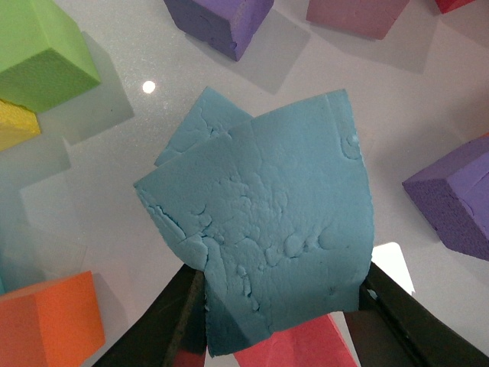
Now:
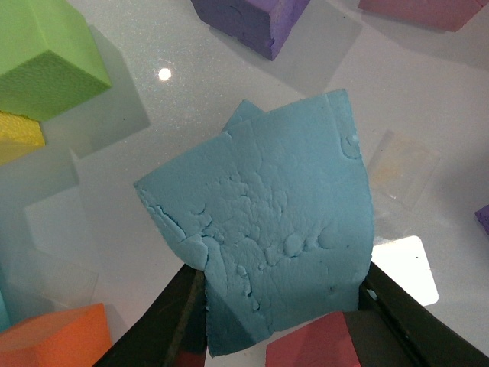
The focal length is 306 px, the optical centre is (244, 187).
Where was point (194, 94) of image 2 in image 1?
[172, 89]
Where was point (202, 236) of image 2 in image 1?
moved
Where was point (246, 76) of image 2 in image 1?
[216, 75]
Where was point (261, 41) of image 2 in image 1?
[227, 45]
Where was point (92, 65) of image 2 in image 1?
[85, 63]
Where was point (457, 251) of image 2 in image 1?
[390, 215]
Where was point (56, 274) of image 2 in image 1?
[48, 248]
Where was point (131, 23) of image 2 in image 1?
[118, 30]
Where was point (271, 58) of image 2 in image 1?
[236, 59]
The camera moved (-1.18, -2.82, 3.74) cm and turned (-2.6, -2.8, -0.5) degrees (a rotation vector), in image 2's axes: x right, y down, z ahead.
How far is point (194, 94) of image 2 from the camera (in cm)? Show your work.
In image 1: (172, 89)
Lens distortion: small
Without the rotation = (172, 89) rotated by (2.6, 2.8, 0.5) degrees = (188, 74)
Disparity in y = 74 − 94 = -20 px
Pixels from centre = 74 − 187 = -113 px
Depth = (focal length × move down − pixels from centre × move ahead) ÷ disparity = (306 × (-2.82) − (-113) × 3.74) ÷ (-20) = (-862.92 − (-422.62)) ÷ (-20) = -440.3 ÷ (-20) = 22.0 cm
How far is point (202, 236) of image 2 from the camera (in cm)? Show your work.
In image 1: it moved, so can't triangulate
Depth ≈ 8.4 cm
